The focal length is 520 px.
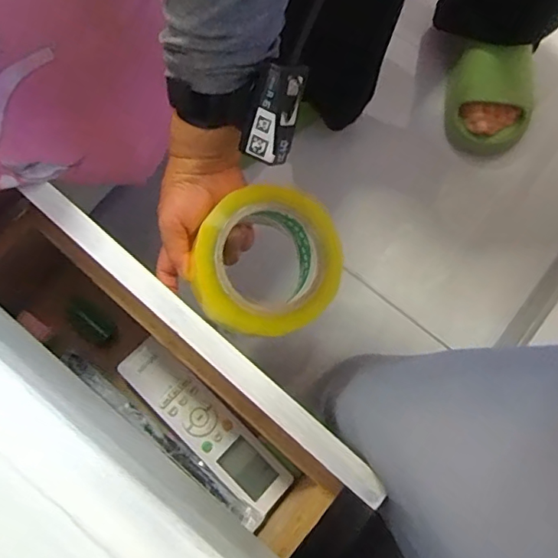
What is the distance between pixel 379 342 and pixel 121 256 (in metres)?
0.355

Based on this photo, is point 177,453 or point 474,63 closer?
point 177,453

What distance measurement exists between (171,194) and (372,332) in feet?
1.123

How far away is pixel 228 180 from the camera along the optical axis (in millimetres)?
411

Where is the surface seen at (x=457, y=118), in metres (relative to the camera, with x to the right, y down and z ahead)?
(0.227, -0.205, 0.667)

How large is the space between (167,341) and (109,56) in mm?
249

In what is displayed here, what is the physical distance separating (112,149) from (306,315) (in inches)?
9.68

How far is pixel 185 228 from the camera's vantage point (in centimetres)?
41.4

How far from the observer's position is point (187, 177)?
398 mm

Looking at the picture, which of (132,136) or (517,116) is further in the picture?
(517,116)

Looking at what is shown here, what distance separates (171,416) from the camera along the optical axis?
0.487m

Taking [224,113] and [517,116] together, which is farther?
[517,116]

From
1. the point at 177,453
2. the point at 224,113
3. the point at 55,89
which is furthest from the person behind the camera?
the point at 177,453

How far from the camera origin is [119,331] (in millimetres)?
511

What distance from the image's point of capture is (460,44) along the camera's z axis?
2.161ft

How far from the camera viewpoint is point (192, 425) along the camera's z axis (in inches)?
19.15

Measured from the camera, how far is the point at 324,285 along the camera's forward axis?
0.403 meters

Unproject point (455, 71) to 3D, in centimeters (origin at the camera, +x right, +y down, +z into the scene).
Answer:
(22.5, -26.5, 66.8)

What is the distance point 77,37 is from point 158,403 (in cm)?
32.4

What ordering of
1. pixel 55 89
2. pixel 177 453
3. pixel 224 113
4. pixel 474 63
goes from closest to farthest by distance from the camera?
pixel 224 113 → pixel 55 89 → pixel 177 453 → pixel 474 63

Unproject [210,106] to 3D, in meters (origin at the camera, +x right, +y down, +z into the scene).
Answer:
(-0.048, -0.121, 0.364)

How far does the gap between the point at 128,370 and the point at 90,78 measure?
266 mm

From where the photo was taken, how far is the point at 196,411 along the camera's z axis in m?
0.492
